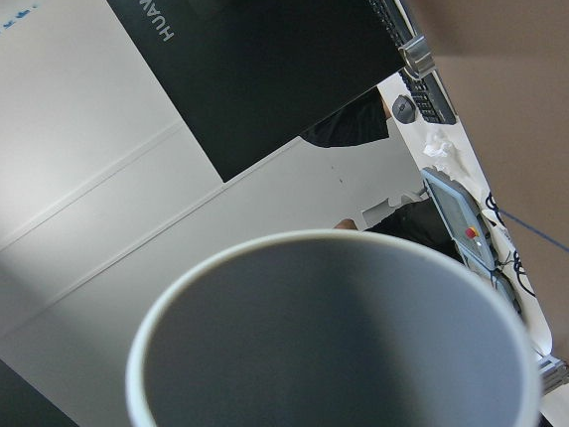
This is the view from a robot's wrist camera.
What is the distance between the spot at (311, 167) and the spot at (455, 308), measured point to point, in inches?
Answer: Around 102.8 inches.
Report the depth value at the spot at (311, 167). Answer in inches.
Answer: Roughly 106.8 inches.
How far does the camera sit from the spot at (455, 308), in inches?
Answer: Maybe 4.8 inches.
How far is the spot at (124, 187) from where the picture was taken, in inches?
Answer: Roughly 102.3 inches from the viewpoint.
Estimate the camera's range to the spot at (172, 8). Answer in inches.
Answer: Roughly 26.3 inches.
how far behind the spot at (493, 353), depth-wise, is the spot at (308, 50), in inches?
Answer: 22.0 inches, approximately.
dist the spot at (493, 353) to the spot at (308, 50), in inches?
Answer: ~24.5 inches
